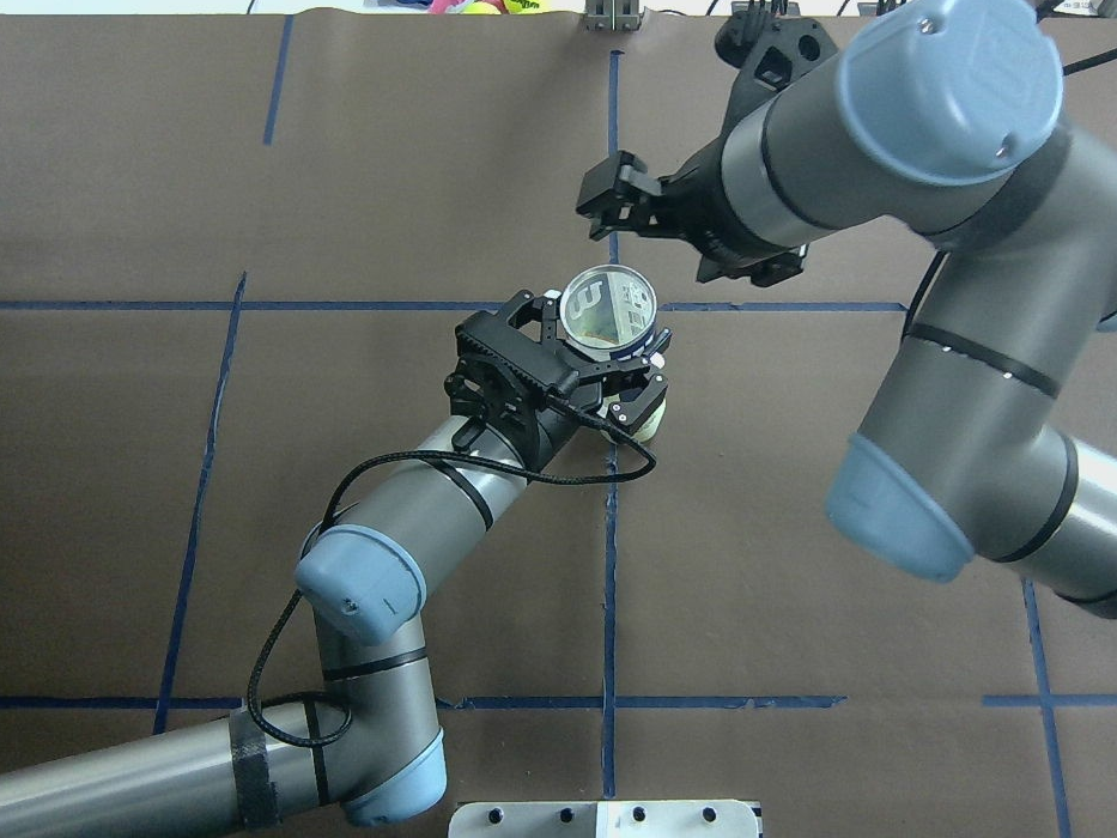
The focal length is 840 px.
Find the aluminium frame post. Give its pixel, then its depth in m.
(612, 2), 0.992 m
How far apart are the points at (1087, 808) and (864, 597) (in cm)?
25.3
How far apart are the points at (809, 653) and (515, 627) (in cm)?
27.4
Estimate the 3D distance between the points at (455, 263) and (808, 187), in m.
0.596
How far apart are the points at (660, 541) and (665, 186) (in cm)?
40.0
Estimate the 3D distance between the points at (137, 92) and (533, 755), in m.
0.879
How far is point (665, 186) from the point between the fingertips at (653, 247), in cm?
10.7
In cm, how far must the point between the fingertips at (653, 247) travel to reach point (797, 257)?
12.0
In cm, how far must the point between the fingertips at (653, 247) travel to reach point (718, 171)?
16.4
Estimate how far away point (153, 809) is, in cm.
52.3
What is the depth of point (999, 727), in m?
0.752
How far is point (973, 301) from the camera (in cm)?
38.1
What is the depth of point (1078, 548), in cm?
39.4
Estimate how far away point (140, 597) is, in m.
0.788
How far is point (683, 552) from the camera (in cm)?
80.1
